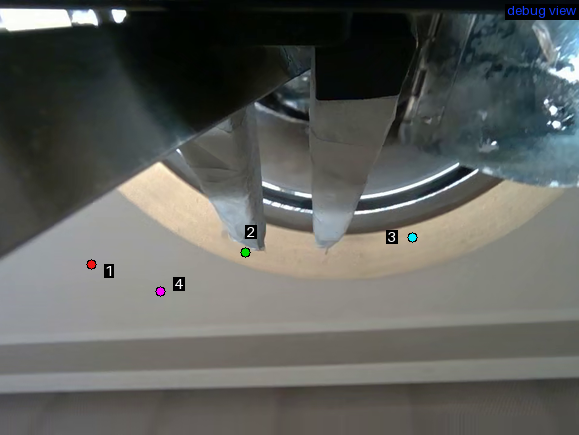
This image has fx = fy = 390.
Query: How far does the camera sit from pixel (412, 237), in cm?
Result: 20.7
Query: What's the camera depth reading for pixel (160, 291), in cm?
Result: 26.0
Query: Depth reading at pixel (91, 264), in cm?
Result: 25.7
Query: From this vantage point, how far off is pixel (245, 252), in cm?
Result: 22.8
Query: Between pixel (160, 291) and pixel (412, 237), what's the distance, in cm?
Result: 16.1
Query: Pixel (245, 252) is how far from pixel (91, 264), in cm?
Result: 10.3
